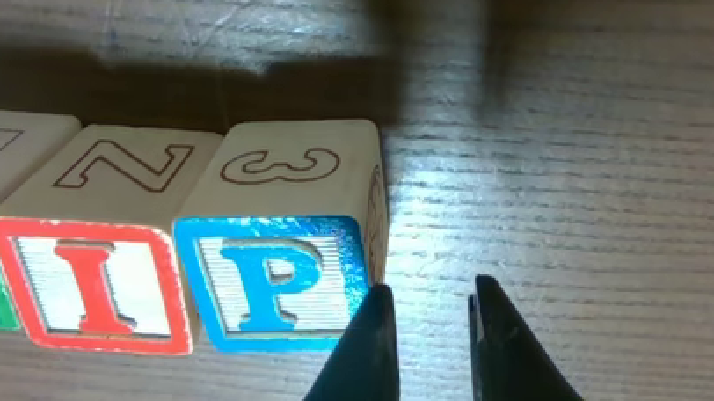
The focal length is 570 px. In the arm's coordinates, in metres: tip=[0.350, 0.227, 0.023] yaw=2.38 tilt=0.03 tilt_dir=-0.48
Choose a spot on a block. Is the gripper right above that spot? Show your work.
Block: at (280, 227)
Where the gripper would land: (422, 218)
Offset right in the image ≈ -0.021 m
Offset up in the image ≈ 0.020 m
Image right, in the arm's axes = (cos(yaw), sin(yaw)) = (cos(2.38), sin(2.38)) = (-0.724, 0.690)
Image up, in the arm's axes = (-sin(yaw), cos(yaw)) = (-0.690, -0.724)
Move = offset right * image right + offset up * image up = -0.021 * (-0.724, 0.690) + 0.020 * (-0.690, -0.724) = (0.001, -0.029) m
Target = tip + move = (0.350, 0.227) + (0.001, -0.029) = (0.351, 0.198) m
Length of the move = sqrt(0.001^2 + (-0.029)^2) = 0.029 m
Lined up (within 0.02 m)? 0.029 >= 0.02, so no
